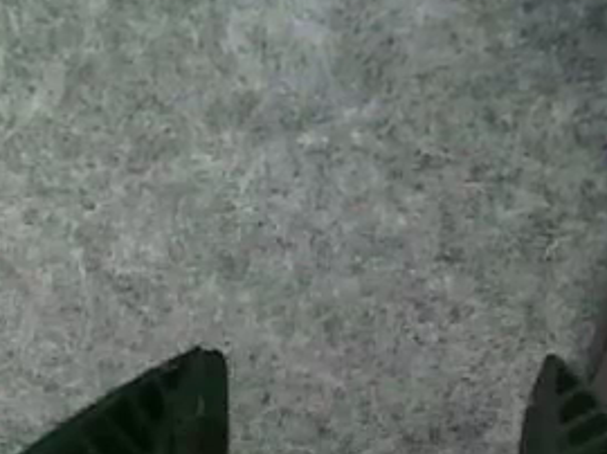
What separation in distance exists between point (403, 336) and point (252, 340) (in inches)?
1.30

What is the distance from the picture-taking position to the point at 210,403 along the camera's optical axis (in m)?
0.124

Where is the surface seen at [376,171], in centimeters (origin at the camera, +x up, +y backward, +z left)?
(1.1, -20.9, -1.5)

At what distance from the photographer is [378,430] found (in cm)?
23.5

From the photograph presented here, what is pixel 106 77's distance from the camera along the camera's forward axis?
0.200 m

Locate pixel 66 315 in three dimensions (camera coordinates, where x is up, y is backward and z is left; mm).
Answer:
(-19, -222, 52)

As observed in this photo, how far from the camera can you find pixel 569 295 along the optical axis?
0.726ft

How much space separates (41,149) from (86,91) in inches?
0.63

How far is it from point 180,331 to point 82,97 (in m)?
0.056

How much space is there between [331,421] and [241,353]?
0.027m

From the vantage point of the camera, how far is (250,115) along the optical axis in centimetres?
20.3

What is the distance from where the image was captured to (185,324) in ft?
0.731

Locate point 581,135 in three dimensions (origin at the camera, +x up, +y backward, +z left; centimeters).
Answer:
(1.8, -20.7, -5.6)

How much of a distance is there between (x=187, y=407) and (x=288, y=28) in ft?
0.319

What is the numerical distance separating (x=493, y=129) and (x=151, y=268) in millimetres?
77

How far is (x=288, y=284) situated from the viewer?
0.219 meters

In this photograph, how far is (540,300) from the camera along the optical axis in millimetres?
222

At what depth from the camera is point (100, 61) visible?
0.198m
